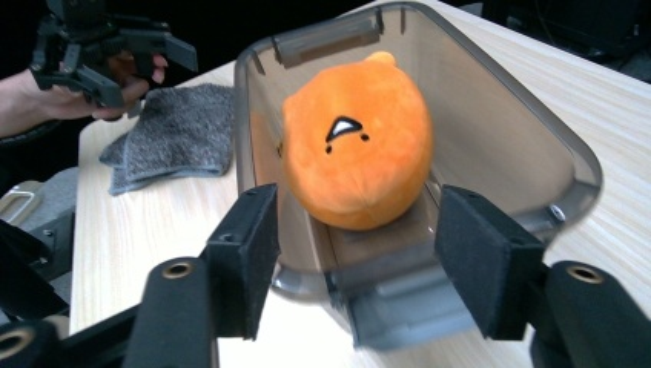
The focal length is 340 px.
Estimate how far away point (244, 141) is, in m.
0.203
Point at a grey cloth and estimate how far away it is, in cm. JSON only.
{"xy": [175, 146], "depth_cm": 37.8}
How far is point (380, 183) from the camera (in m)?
0.220
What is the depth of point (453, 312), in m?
0.135
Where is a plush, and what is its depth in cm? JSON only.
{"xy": [358, 131], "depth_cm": 22.4}
